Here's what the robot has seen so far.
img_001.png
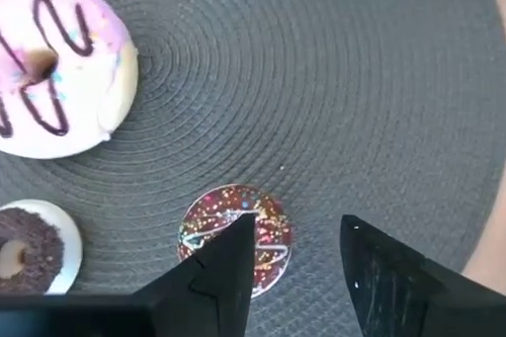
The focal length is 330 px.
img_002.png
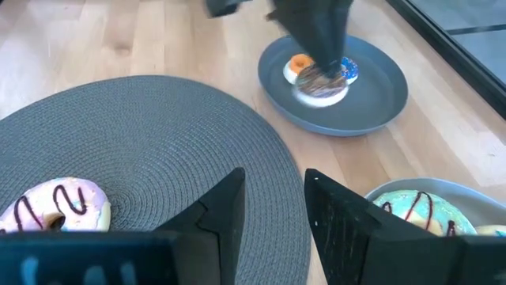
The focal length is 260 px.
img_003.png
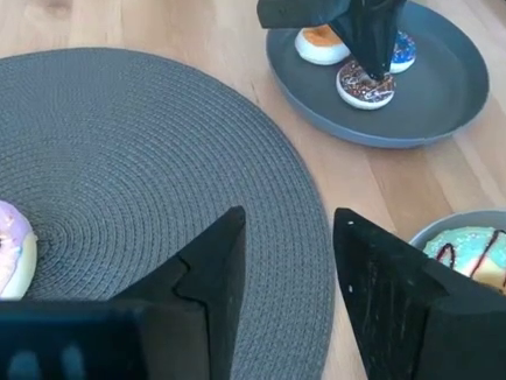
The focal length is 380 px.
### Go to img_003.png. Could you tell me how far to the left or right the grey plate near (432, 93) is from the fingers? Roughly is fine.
142 millimeters right

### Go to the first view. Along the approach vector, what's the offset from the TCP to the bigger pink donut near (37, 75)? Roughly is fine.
approx. 59 millimeters

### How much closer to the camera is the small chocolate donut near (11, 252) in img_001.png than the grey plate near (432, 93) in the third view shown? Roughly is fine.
197 millimeters

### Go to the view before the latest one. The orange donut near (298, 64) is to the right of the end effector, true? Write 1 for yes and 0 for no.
1

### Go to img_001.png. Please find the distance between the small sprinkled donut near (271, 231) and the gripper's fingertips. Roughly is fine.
approx. 28 millimeters

